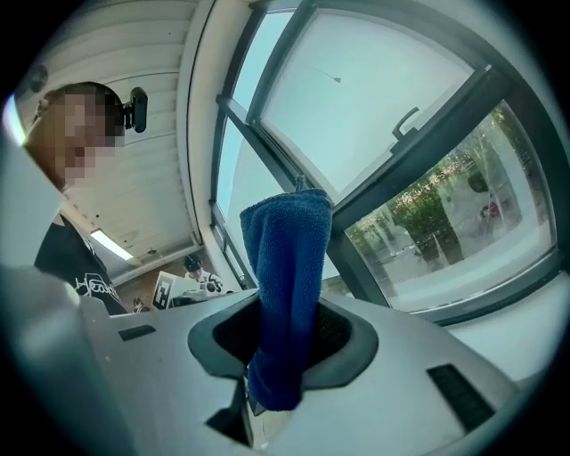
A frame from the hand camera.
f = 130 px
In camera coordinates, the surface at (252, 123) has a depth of 73.2 cm.
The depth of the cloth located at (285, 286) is 7.7 cm.
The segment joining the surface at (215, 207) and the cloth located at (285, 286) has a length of 257.5 cm.
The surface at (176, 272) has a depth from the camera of 300.4 cm.
